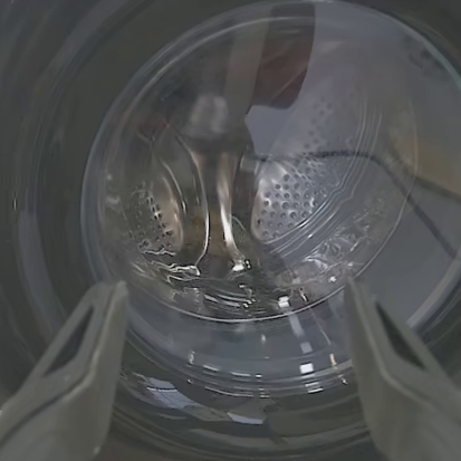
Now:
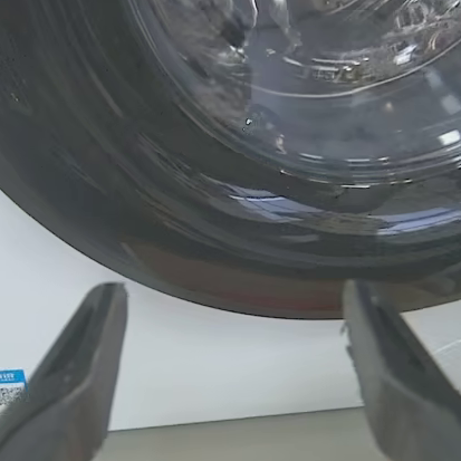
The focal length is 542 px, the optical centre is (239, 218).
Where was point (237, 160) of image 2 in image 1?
[161, 370]
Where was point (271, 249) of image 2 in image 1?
[185, 442]
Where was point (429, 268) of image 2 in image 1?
out of view
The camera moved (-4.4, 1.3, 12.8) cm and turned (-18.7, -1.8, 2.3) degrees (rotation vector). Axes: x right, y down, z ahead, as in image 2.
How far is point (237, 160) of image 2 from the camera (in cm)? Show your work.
Same point in image 1: (161, 370)
Lens distortion: small
Corrected for the turn = (161, 370) rotated by (18.7, 1.8, -2.3) degrees = (183, 192)
Parallax in x = 183 - 237 = -54 px
Pixels from centre = 183 - 239 = -56 px
Depth = (focal length · move right - pixels from centre · move ahead) / parallax = (542 · (-4.4) - (-56) · 12.8) / (-54) = (-2384.8 - (-716.8)) / (-54) = -1668 / (-54) = 30.9 cm
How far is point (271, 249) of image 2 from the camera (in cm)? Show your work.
Same point in image 1: (185, 442)
Lens distortion: small
Corrected for the turn = (185, 442) rotated by (18.7, 1.8, -2.3) degrees = (211, 255)
Parallax in x = 211 - 271 = -60 px
Pixels from centre = 211 - 239 = -28 px
Depth = (focal length · move right - pixels from centre · move ahead) / parallax = (542 · (-4.4) - (-28) · 12.8) / (-60) = (-2384.8 - (-358.4)) / (-60) = -2026.4 / (-60) = 33.8 cm
